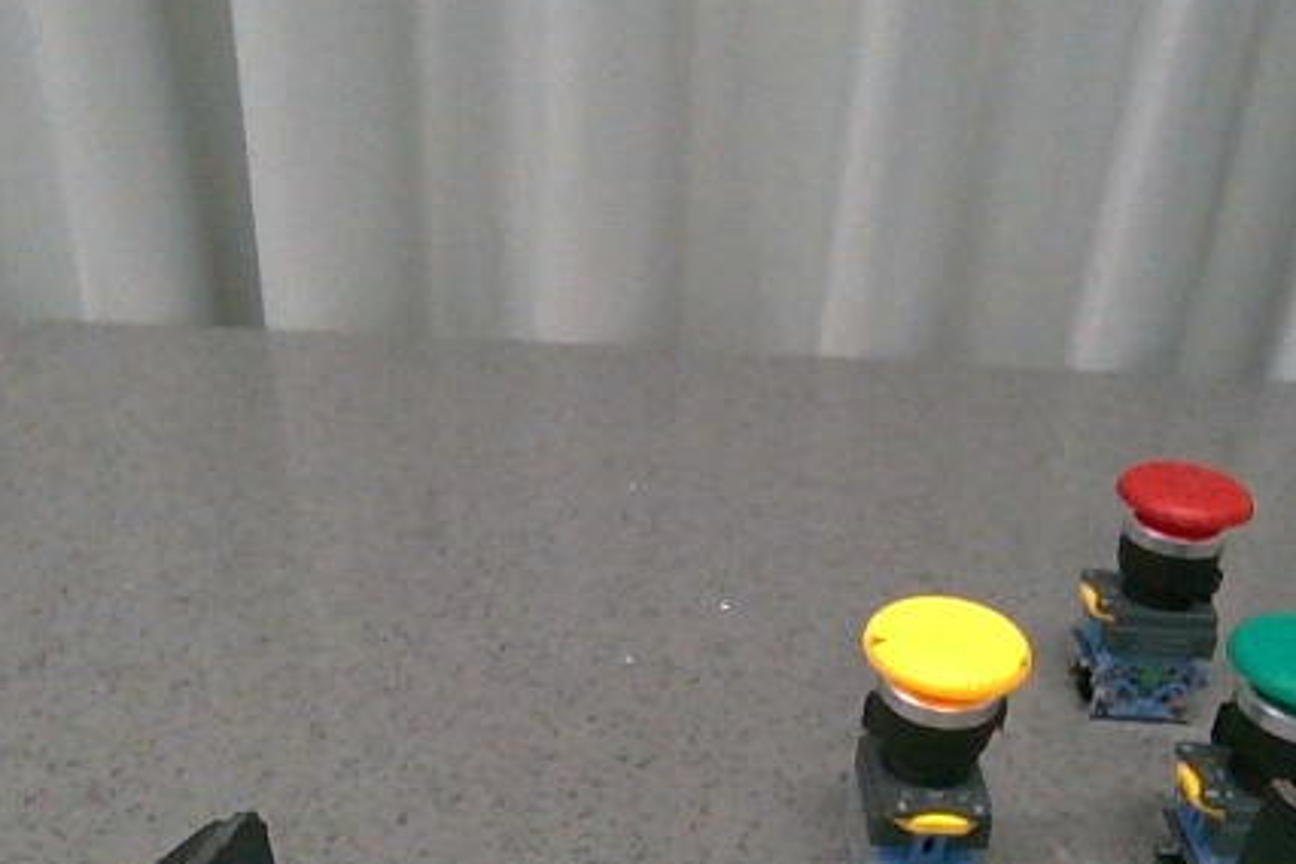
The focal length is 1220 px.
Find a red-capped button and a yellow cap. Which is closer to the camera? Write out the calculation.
Red-capped button: pixel (1184, 500), depth ≈ 35.1 cm
Yellow cap: pixel (947, 652), depth ≈ 27.9 cm
Depths: 27.9 < 35.1
Closer to the camera: yellow cap
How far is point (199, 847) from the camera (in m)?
0.089
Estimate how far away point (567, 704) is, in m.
0.384
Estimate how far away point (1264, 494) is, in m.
0.539
